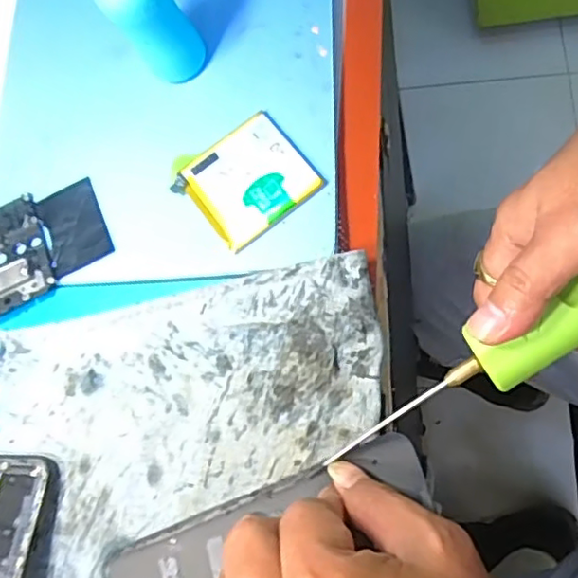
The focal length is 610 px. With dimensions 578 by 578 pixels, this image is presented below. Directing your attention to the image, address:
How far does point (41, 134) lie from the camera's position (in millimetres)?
379

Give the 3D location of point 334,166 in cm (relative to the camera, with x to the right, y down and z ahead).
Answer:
(2.5, -6.8, 32.7)

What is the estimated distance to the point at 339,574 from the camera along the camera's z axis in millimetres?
209

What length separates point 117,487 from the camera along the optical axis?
32.1 cm

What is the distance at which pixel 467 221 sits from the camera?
566mm

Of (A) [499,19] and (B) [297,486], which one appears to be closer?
(B) [297,486]

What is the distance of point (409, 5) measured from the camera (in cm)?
122.2

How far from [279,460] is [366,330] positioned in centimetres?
7.4

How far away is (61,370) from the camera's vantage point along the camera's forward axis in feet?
1.117

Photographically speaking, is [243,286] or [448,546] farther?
[243,286]

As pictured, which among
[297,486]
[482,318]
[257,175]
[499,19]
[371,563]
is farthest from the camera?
[499,19]

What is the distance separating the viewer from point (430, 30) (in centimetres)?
120.4

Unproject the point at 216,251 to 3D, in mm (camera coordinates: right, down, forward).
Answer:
(-38, -21, 331)

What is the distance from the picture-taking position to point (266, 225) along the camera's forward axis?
0.324 meters

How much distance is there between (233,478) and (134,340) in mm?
87

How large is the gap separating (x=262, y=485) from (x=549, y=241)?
0.572ft

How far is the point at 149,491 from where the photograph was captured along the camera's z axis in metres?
0.317

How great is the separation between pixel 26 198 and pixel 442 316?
36.0 cm

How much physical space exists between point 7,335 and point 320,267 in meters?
0.172

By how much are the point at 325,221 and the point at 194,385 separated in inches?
4.15

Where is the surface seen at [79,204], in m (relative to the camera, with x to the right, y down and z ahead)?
(-0.117, -0.050, 0.359)

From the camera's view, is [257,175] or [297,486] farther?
[257,175]

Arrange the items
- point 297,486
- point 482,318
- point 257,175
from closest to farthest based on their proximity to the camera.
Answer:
point 482,318 → point 297,486 → point 257,175
